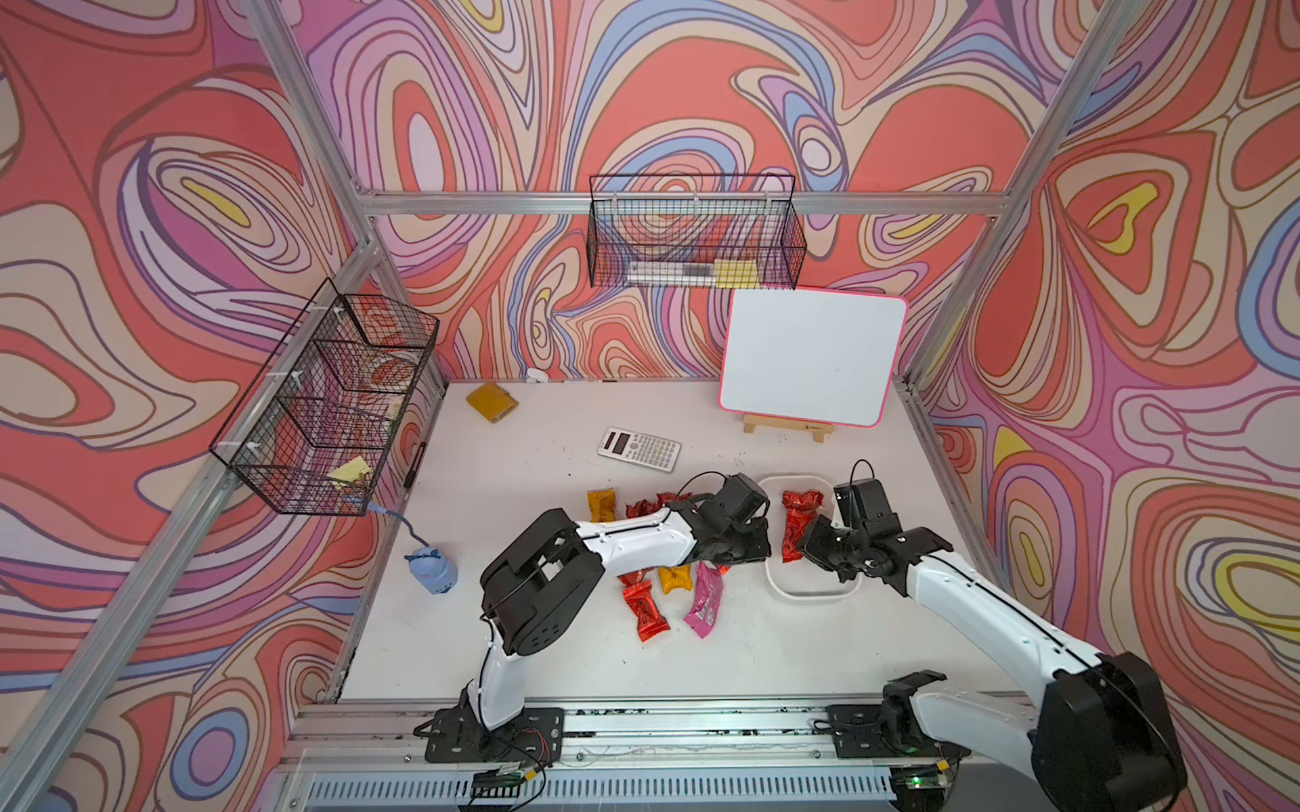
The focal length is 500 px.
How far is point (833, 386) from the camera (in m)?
1.042
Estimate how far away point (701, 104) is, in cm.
82.0
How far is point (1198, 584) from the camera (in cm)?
61.2
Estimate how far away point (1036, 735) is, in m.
0.438
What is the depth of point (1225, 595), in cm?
58.2
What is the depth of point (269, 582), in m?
0.725
